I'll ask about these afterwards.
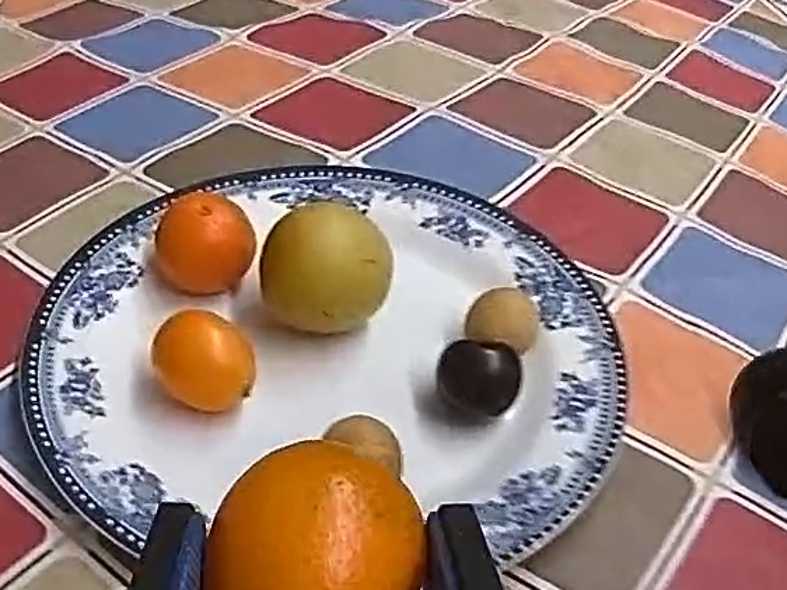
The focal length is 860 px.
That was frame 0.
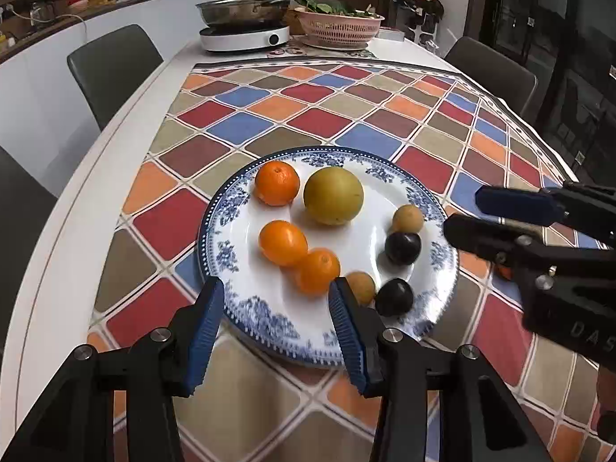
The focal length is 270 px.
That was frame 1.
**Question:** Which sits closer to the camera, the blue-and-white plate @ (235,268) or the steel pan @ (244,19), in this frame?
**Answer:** The blue-and-white plate.

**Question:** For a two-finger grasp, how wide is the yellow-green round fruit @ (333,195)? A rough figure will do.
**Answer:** 2 inches.

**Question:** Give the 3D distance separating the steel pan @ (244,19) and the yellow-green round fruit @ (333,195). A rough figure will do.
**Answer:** 23 inches.

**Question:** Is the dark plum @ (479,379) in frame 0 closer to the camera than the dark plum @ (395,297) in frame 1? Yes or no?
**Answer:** No.

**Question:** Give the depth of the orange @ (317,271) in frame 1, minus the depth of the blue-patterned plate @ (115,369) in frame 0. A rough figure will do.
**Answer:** -5 inches.

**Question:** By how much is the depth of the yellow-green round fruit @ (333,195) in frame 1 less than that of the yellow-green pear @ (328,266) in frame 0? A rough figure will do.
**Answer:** 4 inches.

